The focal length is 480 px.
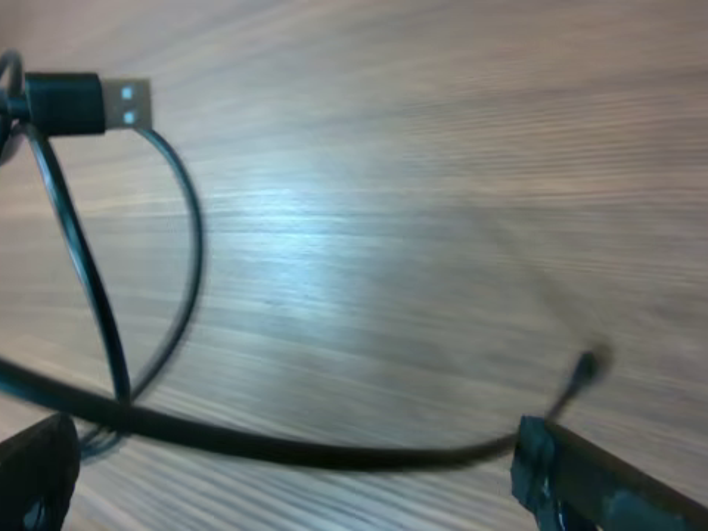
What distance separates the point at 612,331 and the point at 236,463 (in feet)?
0.70

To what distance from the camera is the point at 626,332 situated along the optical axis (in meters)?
0.20

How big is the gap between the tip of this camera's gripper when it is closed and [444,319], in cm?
15.3

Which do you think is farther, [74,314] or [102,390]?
[74,314]

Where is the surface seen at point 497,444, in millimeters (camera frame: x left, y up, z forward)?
(-62, -78, 216)

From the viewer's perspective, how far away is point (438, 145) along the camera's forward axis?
0.26 m

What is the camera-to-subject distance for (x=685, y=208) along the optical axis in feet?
0.66

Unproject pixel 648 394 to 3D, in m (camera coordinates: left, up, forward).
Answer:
(-0.112, -0.049, 0.195)

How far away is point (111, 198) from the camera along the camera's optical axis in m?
0.40

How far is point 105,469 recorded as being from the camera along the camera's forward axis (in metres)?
0.34

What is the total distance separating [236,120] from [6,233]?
0.34 m

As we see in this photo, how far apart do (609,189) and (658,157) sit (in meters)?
0.02

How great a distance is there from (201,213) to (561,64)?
237 millimetres

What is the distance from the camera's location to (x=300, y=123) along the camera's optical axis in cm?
30.6

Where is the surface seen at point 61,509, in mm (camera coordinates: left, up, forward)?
(54, -45, 83)

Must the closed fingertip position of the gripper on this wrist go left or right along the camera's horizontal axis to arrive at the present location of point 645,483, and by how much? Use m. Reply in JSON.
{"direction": "right", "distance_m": 0.051}

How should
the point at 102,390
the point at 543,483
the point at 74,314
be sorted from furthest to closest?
the point at 74,314 > the point at 102,390 > the point at 543,483

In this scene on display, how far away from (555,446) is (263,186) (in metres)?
0.26

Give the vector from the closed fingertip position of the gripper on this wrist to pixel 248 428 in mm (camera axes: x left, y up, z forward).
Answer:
(54, -63, 188)

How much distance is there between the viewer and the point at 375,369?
0.25m

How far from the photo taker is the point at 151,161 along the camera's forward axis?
378 mm

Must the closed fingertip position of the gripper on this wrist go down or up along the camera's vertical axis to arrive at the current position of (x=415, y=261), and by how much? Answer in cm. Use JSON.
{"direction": "up", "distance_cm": 3.7}

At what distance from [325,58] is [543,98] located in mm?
140

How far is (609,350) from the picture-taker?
203mm

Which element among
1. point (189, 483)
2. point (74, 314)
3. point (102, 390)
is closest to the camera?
point (189, 483)

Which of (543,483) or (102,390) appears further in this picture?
(102,390)

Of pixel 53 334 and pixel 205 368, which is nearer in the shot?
pixel 205 368
